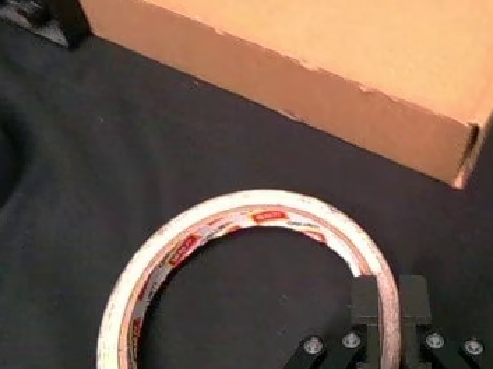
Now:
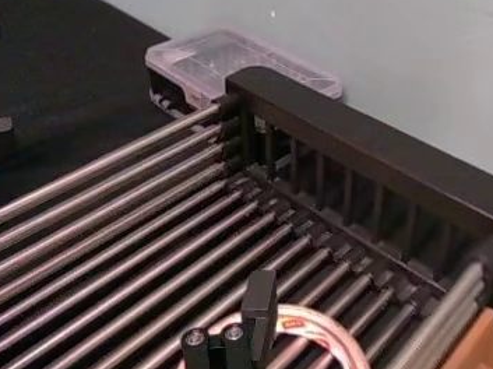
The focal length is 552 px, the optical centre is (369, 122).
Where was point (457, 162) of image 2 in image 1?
out of view
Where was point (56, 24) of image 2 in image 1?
out of view
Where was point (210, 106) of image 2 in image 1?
out of view
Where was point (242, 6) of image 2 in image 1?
out of view
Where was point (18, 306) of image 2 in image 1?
out of view
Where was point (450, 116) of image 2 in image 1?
out of view
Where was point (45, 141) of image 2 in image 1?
out of view
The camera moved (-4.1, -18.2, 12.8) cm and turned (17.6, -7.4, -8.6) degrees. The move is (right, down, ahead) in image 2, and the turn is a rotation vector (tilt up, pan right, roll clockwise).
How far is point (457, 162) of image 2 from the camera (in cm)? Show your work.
In image 1: out of view, so can't triangulate
Depth ≈ 30.6 cm
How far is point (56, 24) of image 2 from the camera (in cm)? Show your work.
In image 1: out of view, so can't triangulate
Depth ≈ 62.4 cm
